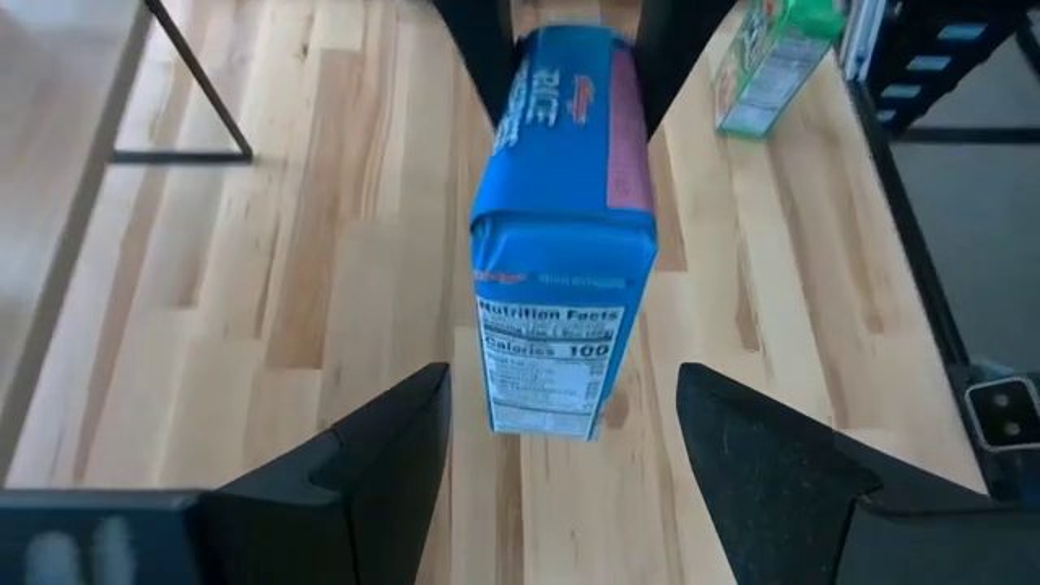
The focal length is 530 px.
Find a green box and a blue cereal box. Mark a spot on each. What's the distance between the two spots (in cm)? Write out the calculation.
Green box: at (788, 31), depth ≈ 36.5 cm
Blue cereal box: at (561, 221), depth ≈ 10.7 cm
Difference in the image plane ≈ 24.7 cm
Depth difference = 36.5 - 10.7 = 25.8 cm
Straight-line distance = √(difference in the image plane² + depth difference²) = √(24.7² + 25.8²) = 35.7 cm
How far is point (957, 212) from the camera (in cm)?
147.9
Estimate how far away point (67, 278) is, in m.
0.22
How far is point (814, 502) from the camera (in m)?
0.06
